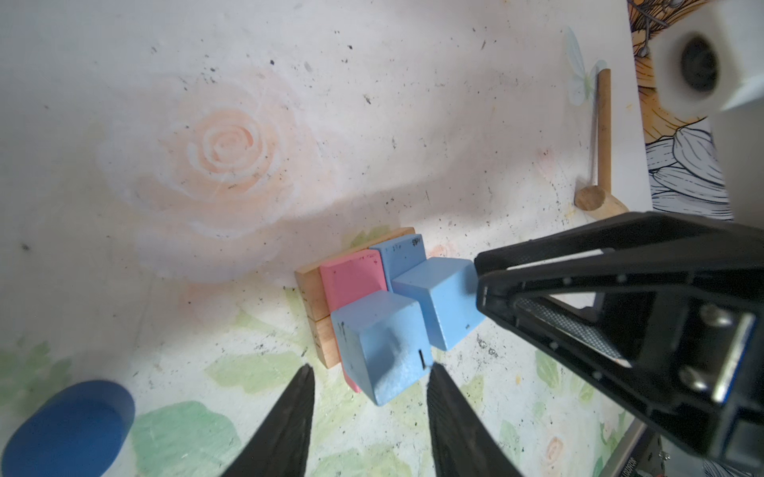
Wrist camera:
(1) teleop check: sideways distance from claw to the small wooden mallet seen at (601, 144) in mm?
Solution: right 274 mm
(2) Compute the distance along the gripper's forward axis from the finger tips to the small wooden mallet seen at (601, 144). Give it in mm.
Solution: approx. 259 mm
(3) As the gripper's camera sees it, which way, up or down, to aim at the pink slab seen at (351, 274)?
Solution: up
(4) What's the horizontal offset of the pink slab seen at (351, 274) from the tool tip in this view in mm?
Solution: left 9 mm
(5) how much further does the gripper need to advance to be level with the pink slab seen at (351, 274)
Give it in mm.
Solution: approx. 45 mm
(6) For alignment with the small wooden mallet seen at (601, 144), how much vertical motion in the tool frame does the gripper need in mm?
Solution: up 30 mm
